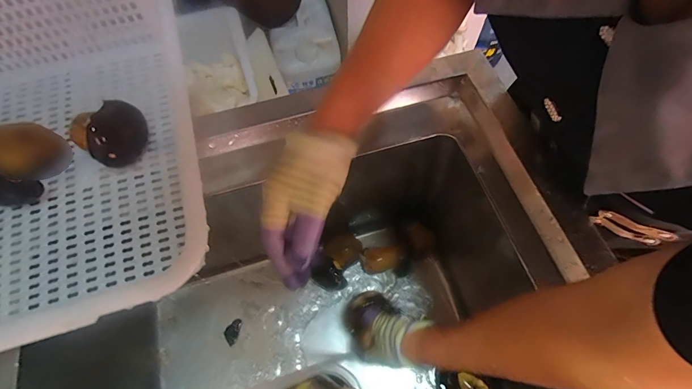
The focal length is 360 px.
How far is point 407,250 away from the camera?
0.601m

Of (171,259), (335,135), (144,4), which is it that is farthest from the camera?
(144,4)

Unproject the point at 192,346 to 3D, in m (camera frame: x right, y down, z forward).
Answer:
(-0.244, 0.241, 0.565)

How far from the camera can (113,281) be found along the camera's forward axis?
1.161ft

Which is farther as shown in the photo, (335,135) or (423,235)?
(423,235)

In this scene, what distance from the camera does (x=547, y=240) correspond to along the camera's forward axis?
377 mm

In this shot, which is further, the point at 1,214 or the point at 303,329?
the point at 303,329

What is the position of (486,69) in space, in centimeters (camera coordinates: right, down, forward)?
(17.8, -15.8, 45.0)

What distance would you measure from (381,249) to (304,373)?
22.9cm

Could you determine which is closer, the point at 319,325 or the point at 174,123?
the point at 174,123

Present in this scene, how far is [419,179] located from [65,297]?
450 millimetres

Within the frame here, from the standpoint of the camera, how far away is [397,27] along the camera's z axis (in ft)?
1.037

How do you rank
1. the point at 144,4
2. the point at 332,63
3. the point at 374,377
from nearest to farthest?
1. the point at 144,4
2. the point at 374,377
3. the point at 332,63

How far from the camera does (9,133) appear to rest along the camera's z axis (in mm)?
350

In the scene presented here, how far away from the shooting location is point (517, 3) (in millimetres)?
200

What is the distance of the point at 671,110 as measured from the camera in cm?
14.1

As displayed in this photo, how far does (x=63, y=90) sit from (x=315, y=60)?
682 millimetres

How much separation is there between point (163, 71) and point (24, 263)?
262mm

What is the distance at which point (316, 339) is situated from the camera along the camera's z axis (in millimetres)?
581

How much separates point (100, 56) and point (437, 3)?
41.6cm

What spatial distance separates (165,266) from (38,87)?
0.960 feet

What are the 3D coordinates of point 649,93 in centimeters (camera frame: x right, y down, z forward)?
(12.4, -4.1, 14.5)

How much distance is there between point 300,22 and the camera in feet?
3.588
